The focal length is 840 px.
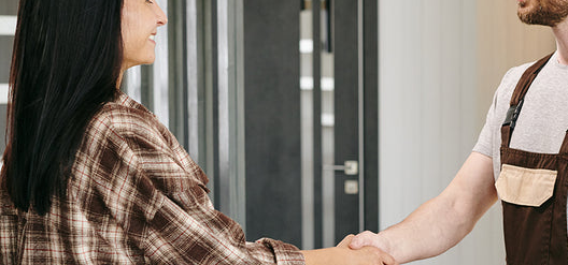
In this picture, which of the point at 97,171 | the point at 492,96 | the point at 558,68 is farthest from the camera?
the point at 492,96

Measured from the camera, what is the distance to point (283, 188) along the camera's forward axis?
417 cm

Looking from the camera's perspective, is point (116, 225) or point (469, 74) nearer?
point (116, 225)

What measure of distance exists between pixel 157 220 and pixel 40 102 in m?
0.26

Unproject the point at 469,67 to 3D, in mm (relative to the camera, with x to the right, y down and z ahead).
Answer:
(881, -311, 3935)

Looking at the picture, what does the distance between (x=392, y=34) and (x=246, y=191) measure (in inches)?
41.3

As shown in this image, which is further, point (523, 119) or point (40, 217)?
point (523, 119)

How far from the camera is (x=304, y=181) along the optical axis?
13.7 feet

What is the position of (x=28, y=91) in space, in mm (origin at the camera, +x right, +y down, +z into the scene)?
(-397, -65, 1377)

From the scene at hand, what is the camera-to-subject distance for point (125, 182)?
1.36 metres

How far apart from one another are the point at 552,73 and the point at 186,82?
1.39 meters

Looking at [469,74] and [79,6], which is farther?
[469,74]

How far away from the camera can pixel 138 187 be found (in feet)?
4.48

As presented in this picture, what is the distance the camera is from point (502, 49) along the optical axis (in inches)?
153

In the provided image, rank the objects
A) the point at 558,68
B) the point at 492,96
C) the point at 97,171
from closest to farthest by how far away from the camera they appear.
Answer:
the point at 97,171 → the point at 558,68 → the point at 492,96

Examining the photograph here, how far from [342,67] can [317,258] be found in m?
2.38

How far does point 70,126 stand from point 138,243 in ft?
0.71

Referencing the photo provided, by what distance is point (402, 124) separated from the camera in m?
4.00

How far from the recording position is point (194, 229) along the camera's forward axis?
1418 millimetres

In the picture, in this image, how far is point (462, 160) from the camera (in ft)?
13.1

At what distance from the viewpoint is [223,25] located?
8.73ft

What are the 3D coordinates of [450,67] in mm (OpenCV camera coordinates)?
(789, -311, 3947)

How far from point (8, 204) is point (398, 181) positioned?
8.97 feet
